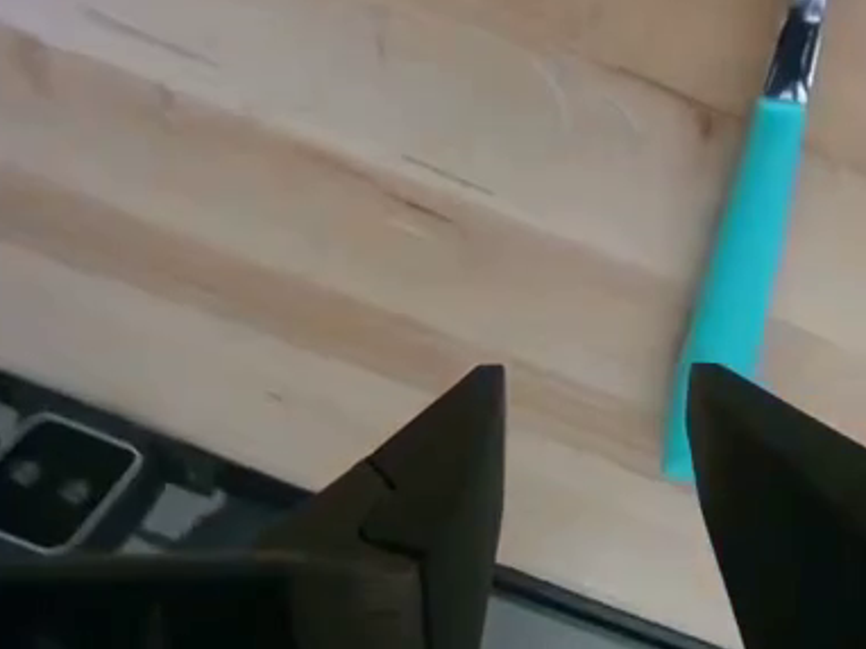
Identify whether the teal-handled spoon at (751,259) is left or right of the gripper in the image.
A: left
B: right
B
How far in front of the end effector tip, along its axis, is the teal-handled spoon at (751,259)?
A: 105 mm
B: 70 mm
B
